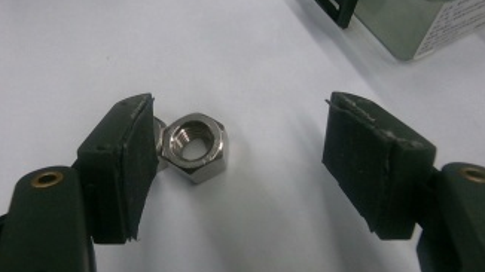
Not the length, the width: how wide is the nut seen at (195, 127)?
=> roughly 0.021 metres
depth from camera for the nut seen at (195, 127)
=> Roughly 0.112 metres.
